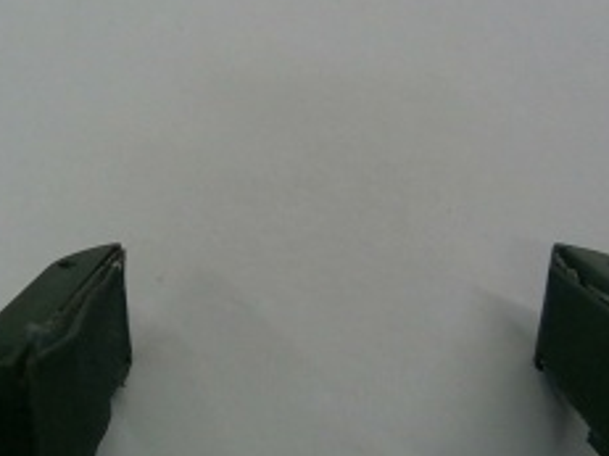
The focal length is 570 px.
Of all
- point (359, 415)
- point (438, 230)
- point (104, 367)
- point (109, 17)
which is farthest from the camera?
point (109, 17)

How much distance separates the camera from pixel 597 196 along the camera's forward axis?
0.417 feet

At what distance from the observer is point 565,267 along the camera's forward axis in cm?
8.7

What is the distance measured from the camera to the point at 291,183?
124 millimetres

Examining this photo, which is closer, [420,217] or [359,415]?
[359,415]

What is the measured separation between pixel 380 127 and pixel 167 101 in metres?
0.05

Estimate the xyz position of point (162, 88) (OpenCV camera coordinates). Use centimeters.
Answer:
(-3.4, -3.3, 13.7)

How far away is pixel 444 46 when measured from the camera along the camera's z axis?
0.15 m

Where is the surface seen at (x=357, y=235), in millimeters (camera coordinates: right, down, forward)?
(11, 2, 119)

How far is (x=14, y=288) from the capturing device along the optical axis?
10.9 cm

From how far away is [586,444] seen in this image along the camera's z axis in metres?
0.10

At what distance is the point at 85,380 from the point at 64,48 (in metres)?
0.10

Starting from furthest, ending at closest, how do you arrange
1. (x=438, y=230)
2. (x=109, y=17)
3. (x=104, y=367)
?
(x=109, y=17)
(x=438, y=230)
(x=104, y=367)

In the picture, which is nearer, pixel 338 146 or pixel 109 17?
pixel 338 146

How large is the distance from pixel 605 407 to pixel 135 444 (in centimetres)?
7.3

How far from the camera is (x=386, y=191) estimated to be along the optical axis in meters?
0.12

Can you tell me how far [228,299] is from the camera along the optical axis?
0.360 feet

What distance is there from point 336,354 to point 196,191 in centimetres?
4.6

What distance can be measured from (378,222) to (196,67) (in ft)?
0.20

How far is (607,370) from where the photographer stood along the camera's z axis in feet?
0.25

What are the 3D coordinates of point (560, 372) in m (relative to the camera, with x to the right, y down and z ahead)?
(0.038, 0.022, 0.086)

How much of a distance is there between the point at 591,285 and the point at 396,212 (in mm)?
47

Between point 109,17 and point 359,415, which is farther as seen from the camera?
point 109,17
